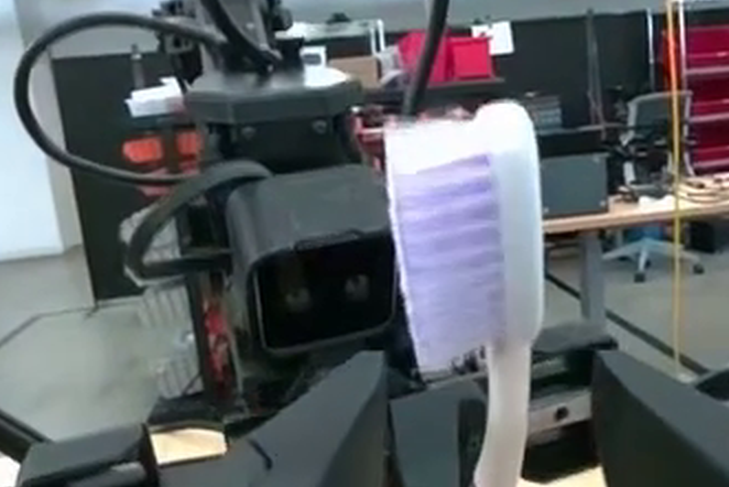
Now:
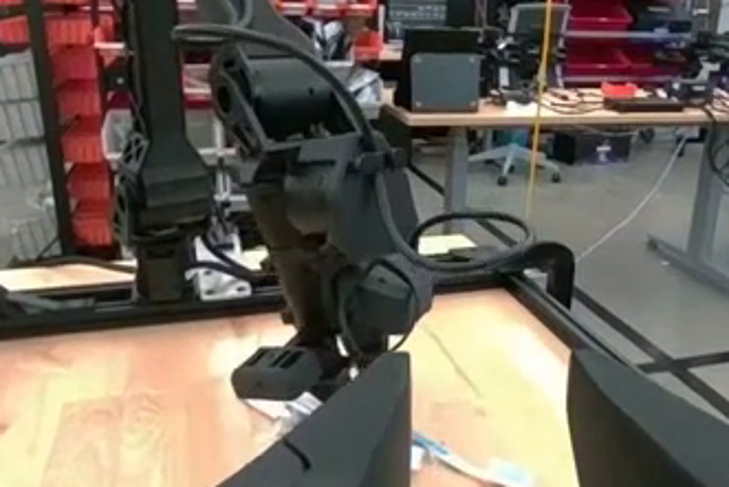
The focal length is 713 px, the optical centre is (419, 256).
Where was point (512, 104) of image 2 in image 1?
[645, 199]
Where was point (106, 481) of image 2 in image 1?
out of view
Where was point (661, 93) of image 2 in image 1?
out of view
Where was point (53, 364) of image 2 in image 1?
out of view
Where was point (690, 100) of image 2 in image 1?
out of view
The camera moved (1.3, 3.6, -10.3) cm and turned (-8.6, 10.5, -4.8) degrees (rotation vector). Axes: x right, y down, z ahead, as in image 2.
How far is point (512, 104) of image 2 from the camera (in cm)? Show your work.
Match in image 1: (645, 199)
Lens distortion: small
Without the rotation = (645, 199) rotated by (8.6, -10.5, 4.8) degrees = (519, 107)
Disparity in x = 519 - 512 = 7 px, too small to triangulate
Depth by eye ≈ 257.2 cm
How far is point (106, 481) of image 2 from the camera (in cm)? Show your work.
Match in image 1: out of view, so can't triangulate
Depth by eye ≈ 47.6 cm
